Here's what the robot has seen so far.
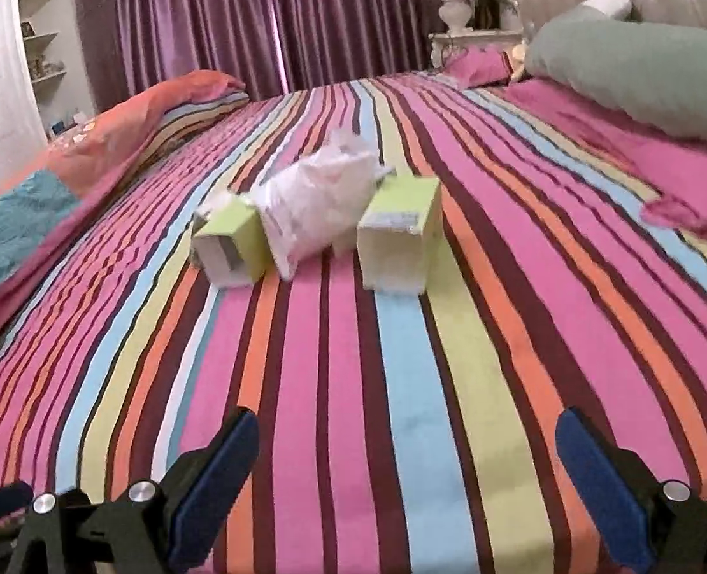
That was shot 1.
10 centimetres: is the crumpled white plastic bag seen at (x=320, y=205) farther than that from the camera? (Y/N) Y.
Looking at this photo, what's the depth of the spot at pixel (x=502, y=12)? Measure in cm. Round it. Around 169 centimetres.
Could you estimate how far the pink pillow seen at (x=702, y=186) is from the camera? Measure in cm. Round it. Around 26 centimetres.
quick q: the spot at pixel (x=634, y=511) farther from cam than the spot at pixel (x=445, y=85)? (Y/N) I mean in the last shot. N.
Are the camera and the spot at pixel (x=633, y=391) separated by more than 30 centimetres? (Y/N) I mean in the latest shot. N.
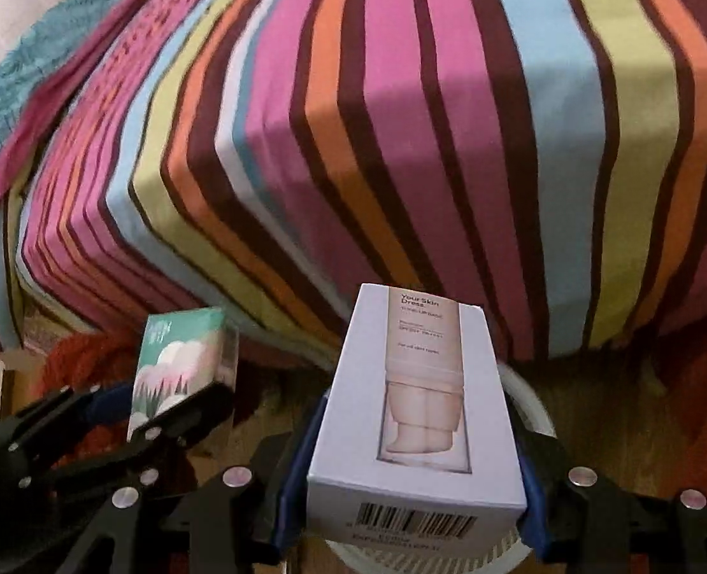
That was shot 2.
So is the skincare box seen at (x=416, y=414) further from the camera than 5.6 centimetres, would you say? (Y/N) Y.
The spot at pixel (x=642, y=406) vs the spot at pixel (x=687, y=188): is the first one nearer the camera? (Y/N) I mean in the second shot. N.
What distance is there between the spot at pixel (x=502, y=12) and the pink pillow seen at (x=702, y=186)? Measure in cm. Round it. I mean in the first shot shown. Around 210 centimetres.
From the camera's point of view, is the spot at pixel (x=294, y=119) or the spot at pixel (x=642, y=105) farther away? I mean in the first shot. The spot at pixel (x=294, y=119).
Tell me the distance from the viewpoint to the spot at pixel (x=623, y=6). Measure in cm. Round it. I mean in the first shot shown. Around 58 centimetres.
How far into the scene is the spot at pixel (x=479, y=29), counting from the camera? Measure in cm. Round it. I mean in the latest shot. Around 14 centimetres.
